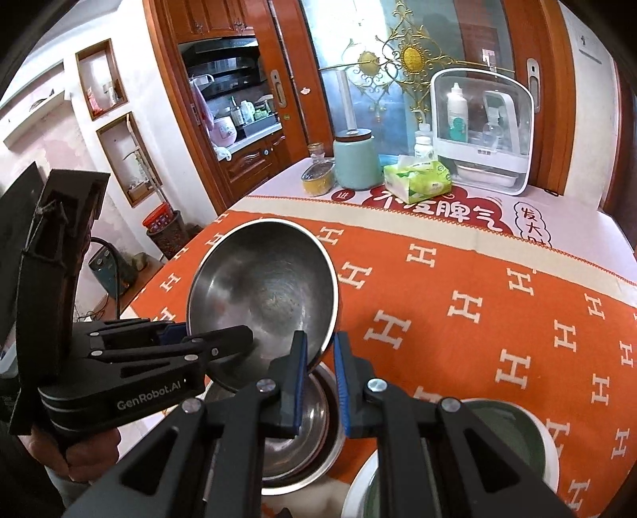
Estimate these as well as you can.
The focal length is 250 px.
Q1. Which lies at a shorter distance from the camera: pixel <421, 326> or pixel <139, 158>? Format: JSON
A1. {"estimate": "pixel <421, 326>"}

Q2. So how far away from us is pixel <284, 358> in this picture, in cm? Format: JSON
A2. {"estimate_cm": 9.6}

Q3. Estimate depth: pixel <139, 233>. In cm, please. Format: JSON
A3. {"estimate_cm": 128.5}

Q4. Please compare pixel <497, 221> and pixel <310, 306> and say which is nearer to the camera. Format: JSON
A4. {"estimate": "pixel <310, 306>"}

Q5. What's the depth of pixel <491, 308> in this frame, in cm? Format: JSON
A5. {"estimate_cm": 26.5}

Q6. What is the direct line distance between pixel <491, 308> and pixel <310, 306>, in cm? Format: JSON
A6. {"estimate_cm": 26.4}

